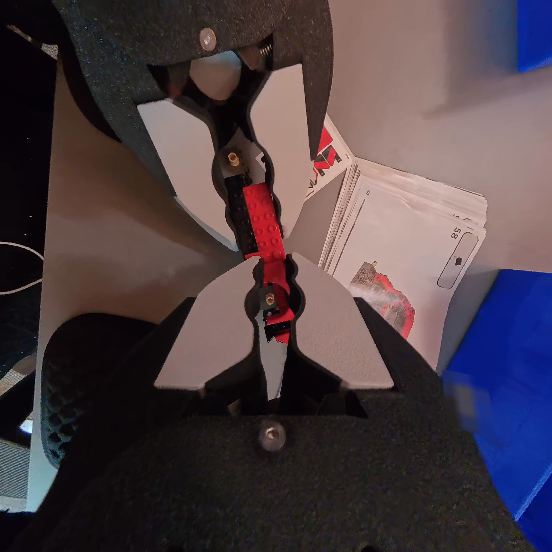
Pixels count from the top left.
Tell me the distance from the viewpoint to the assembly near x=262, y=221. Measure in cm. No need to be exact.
Looks like 14 centimetres.
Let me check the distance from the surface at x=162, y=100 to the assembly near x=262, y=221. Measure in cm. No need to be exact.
That's roughly 7 centimetres.
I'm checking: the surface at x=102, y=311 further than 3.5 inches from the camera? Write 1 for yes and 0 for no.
1
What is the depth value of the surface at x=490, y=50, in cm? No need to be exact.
Somewhere near 18 centimetres.
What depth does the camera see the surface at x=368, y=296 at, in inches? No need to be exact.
The surface at x=368, y=296 sits about 9 inches away.
